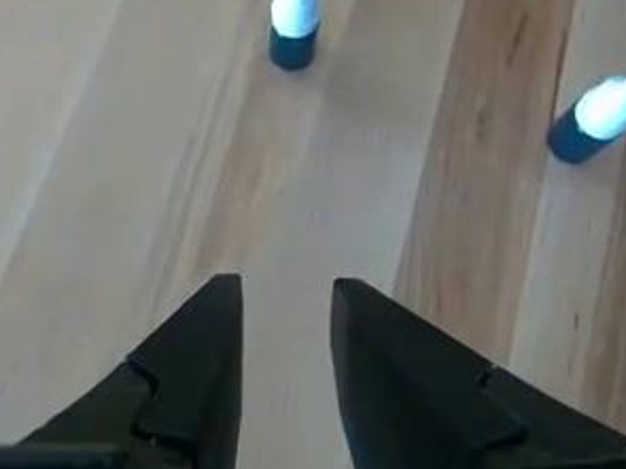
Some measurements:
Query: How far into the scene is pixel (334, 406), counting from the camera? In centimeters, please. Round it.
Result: 24 centimeters.
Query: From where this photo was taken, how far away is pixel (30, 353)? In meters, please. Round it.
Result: 0.23 meters.
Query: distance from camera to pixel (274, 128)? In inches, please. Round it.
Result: 11 inches.
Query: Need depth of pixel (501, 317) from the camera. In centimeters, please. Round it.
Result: 26 centimeters.
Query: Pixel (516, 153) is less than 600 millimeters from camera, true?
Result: Yes.
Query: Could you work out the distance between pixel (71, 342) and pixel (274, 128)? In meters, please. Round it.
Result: 0.11 meters.
